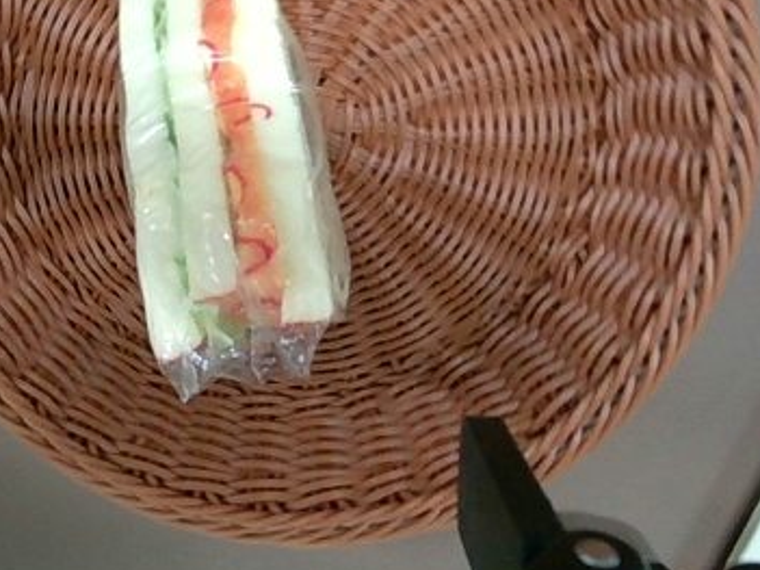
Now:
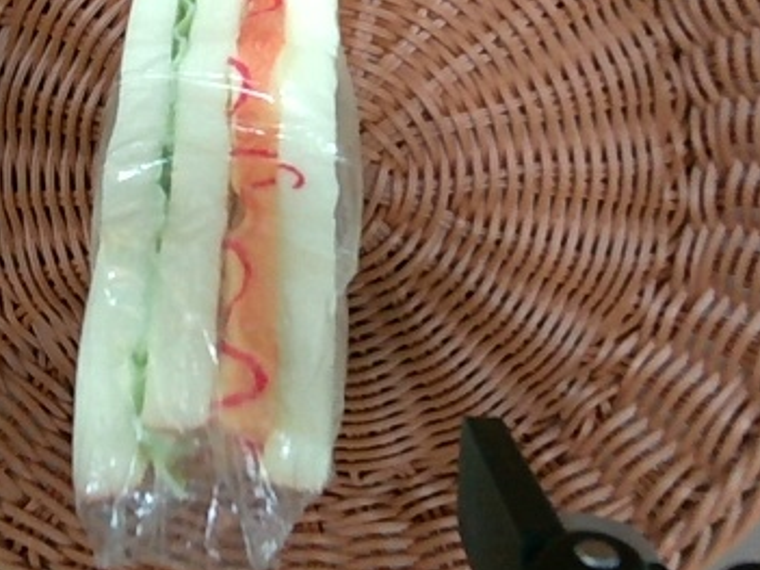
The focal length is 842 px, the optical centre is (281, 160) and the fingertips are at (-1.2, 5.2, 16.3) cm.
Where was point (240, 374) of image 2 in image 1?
[253, 251]
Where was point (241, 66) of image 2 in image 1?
[208, 43]
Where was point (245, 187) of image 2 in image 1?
[230, 127]
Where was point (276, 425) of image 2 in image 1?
[286, 280]
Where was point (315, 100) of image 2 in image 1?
[269, 54]
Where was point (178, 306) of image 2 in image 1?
[197, 212]
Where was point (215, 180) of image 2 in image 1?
[206, 126]
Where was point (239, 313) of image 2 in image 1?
[243, 211]
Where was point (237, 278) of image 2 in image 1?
[237, 190]
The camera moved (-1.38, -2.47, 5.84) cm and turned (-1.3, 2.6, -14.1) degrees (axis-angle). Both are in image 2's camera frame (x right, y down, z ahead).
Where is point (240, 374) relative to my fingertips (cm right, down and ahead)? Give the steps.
Match in image 1: (253, 251)
Lens distortion: small
Without the rotation = (253, 251) rotated by (1.3, -2.6, 14.1) degrees = (196, 218)
Shift in y = 218 - 374 = -156 px
Pixels from centre = 218 - 160 = 58 px
Depth = (focal length * move down - pixels from centre * move ahead) / shift = (842 * (-2.47) - 58 * 5.84) / (-156) = (-2079.74 - 338.72) / (-156) = -2418.46 / (-156) = 15.5 cm
Right of the camera = (x - centre x) * depth / focal length = (240 - 281) * 15.5 / 842 = -0.8 cm
Down from the camera = (y - centre y) * depth / focal length = (374 - 160) * 15.5 / 842 = 3.9 cm
From the fingertips = (right, down, depth) - fingertips = (-0.8, 3.9, 15.5) - (-1.2, 5.2, 16.3) = (0.4, -1.3, -0.8) cm
Would closing now pinch that exact spot? maybe
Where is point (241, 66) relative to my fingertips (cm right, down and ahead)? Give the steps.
Match in image 1: (208, 43)
Lens distortion: small
Without the rotation = (208, 43) rotated by (1.3, -2.6, 14.1) degrees = (203, 4)
Shift in y = 4 - 66 = -62 px
Pixels from centre = 4 - 160 = -156 px
Depth = (focal length * move down - pixels from centre * move ahead) / shift = (842 * (-2.47) - (-156) * 5.84) / (-62) = (-2079.74 - (-911.04)) / (-62) = -1168.7 / (-62) = 18.9 cm
Right of the camera = (x - centre x) * depth / focal length = (241 - 281) * 18.9 / 842 = -0.9 cm
Down from the camera = (y - centre y) * depth / focal length = (66 - 160) * 18.9 / 842 = -2.1 cm
From the fingertips = (right, down, depth) - fingertips = (-0.9, -2.1, 18.9) - (-1.2, 5.2, 16.3) = (0.3, -7.3, 2.6) cm
Would closing now pinch that exact spot? no
